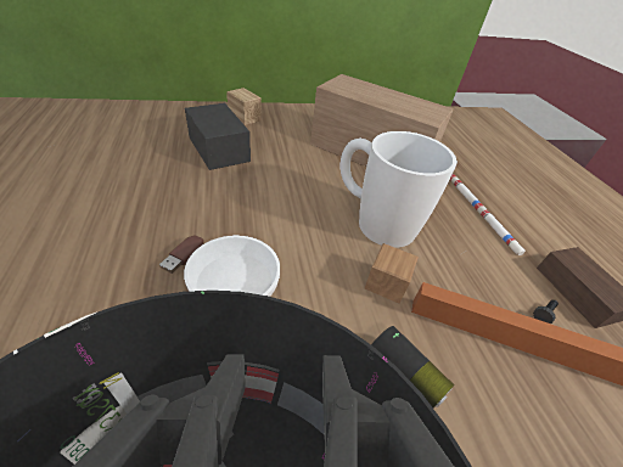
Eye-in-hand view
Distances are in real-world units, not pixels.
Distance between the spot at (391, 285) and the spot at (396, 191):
2.9 in
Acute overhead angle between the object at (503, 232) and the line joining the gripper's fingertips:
76°
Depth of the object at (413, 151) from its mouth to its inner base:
3.2 in
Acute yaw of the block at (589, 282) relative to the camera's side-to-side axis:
74°
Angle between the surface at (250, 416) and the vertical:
90°
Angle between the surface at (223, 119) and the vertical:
90°
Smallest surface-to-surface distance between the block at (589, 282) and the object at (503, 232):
0.6 in
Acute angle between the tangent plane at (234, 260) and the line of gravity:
88°
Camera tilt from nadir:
47°
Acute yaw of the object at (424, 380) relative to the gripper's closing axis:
51°
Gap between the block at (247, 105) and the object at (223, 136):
1.2 in
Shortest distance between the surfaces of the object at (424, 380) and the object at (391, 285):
1.3 in
